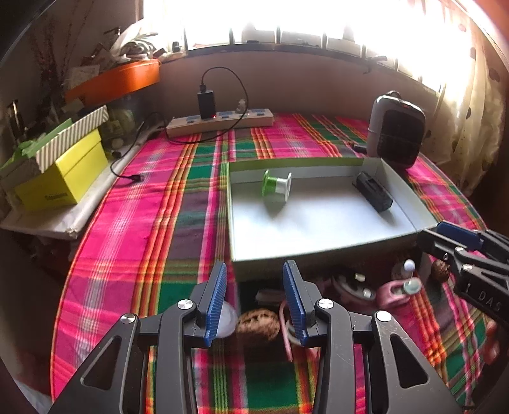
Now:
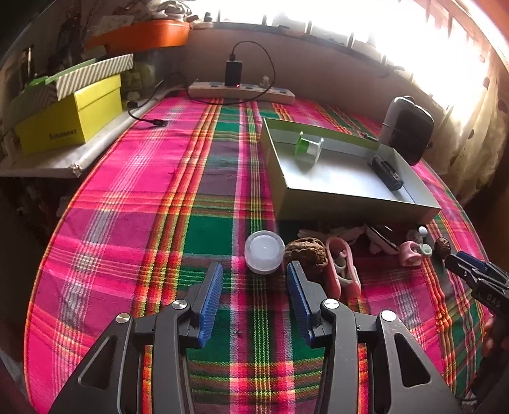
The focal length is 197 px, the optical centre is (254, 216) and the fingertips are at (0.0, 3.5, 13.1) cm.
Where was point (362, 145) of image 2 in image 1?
[344, 164]
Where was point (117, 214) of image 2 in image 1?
[106, 283]
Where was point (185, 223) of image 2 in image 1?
[157, 290]
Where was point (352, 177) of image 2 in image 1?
[330, 210]
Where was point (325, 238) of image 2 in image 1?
[280, 302]
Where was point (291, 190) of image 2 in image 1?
[236, 263]
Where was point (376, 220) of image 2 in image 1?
[352, 262]
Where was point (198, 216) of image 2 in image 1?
[168, 283]
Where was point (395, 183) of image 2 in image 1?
[383, 204]
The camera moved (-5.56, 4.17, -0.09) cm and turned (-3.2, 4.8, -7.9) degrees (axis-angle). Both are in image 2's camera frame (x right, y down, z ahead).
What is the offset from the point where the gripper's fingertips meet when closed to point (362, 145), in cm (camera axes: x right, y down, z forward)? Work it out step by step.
In image 1: (344, 164)
Lens distortion: too large to triangulate
Depth by eye ≈ 26.8 cm
Right of the camera ≈ 17.5 cm
Down from the camera ≈ -11.5 cm
From the fingertips = (right, down, depth) − fingertips = (17.5, -11.5, 26.8) − (0.0, 3.5, 13.1) = (17.5, -15.0, 13.7) cm
Between the fingers? no
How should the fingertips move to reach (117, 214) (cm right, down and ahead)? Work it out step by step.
In image 1: (106, 283)
Lens distortion: too large to triangulate
Depth by eye ≈ 14.8 cm
Right of the camera ≈ -12.5 cm
Down from the camera ≈ -0.2 cm
From the fingertips = (right, down, depth) − fingertips = (-12.5, -0.2, 14.8) − (0.0, 3.5, 13.1) = (-12.5, -3.7, 1.7) cm
Between the fingers? no
